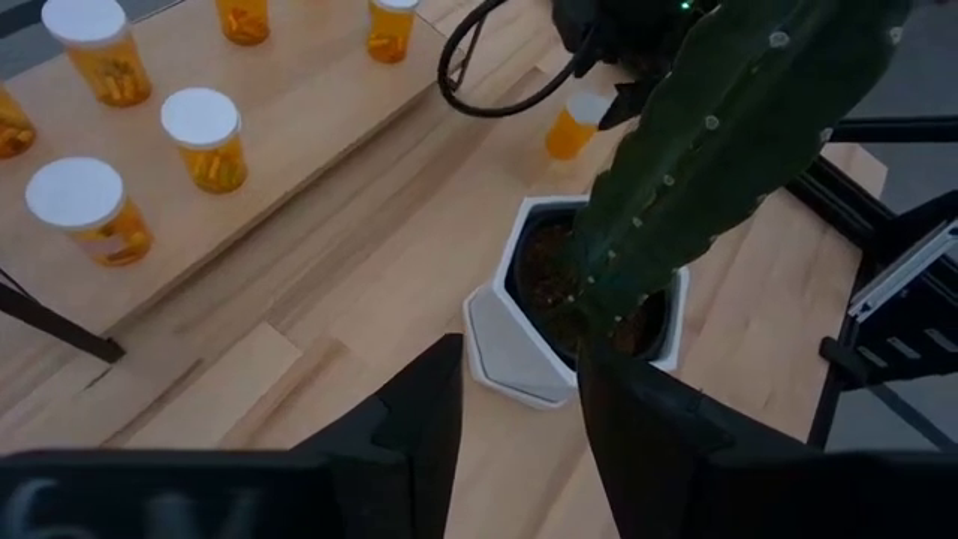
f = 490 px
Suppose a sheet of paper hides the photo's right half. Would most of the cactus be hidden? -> yes
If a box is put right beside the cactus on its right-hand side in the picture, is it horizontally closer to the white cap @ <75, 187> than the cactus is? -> no
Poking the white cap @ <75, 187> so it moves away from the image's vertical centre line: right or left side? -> right
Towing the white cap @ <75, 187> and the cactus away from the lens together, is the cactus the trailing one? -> yes
